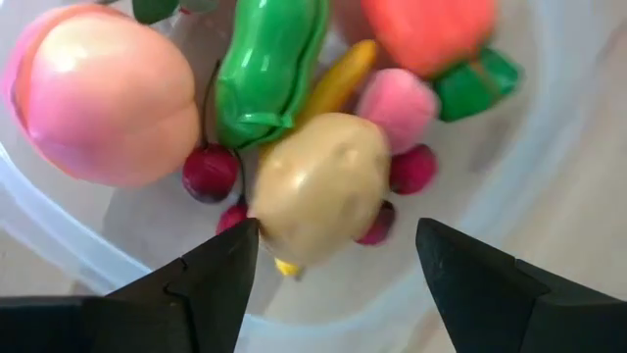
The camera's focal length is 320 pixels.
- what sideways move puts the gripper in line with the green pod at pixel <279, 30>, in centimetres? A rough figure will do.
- Something like 2 centimetres to the left.
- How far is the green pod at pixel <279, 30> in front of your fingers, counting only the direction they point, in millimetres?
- 11 millimetres.
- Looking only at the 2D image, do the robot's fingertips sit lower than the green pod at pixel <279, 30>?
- Yes.
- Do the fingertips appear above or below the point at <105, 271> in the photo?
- The fingertips appear above the point at <105, 271> in the photo.
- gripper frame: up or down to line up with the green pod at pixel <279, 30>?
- It's up in the gripper's frame.
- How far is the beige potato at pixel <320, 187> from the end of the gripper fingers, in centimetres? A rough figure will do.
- roughly 2 centimetres
